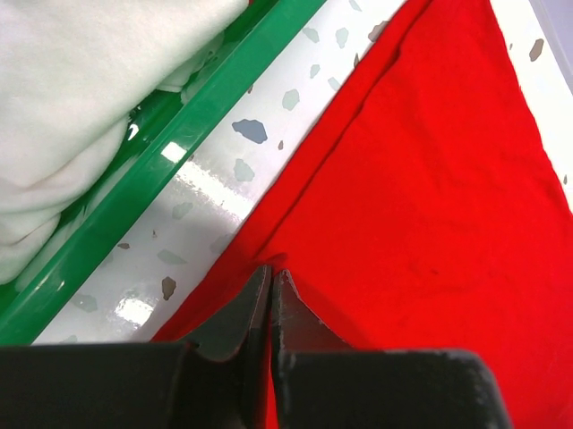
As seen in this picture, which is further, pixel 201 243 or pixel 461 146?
pixel 461 146

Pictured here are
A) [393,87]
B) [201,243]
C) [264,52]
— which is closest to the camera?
[264,52]

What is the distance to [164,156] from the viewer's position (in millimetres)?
109

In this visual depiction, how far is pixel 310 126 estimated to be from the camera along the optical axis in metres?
0.198

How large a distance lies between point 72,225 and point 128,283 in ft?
0.149

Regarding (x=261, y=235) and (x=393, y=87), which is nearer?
(x=261, y=235)

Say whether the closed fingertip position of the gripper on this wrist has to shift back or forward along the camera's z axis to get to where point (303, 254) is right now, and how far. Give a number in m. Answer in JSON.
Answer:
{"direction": "forward", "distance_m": 0.062}

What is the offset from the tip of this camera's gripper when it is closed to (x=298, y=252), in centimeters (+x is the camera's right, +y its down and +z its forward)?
(1.2, -0.4, 6.0)

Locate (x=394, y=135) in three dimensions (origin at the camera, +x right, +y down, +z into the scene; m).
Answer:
(0.066, -0.053, 0.224)

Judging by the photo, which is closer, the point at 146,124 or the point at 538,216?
the point at 146,124

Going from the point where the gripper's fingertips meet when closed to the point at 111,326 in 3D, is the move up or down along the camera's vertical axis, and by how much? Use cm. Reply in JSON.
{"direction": "down", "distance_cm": 2.9}

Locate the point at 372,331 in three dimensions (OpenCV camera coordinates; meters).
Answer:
(0.057, 0.081, 0.247)

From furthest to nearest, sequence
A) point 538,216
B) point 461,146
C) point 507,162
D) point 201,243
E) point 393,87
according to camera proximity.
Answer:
1. point 538,216
2. point 507,162
3. point 461,146
4. point 393,87
5. point 201,243

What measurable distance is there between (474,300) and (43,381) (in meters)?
0.322

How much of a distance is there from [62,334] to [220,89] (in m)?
0.137

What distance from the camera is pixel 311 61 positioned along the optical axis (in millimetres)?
191

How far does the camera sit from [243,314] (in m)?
0.093

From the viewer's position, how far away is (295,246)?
206 mm

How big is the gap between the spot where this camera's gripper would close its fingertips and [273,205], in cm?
5.7

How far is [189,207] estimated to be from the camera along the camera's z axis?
176 mm

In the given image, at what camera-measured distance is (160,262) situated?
0.175 meters

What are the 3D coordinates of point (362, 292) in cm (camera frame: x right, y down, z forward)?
(4.7, 5.1, 23.6)

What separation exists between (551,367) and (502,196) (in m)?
0.233

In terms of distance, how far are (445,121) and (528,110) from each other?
9.4 cm

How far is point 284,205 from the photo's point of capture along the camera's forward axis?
0.650 ft

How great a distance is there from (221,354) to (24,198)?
0.109 m

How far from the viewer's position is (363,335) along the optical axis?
24.5cm
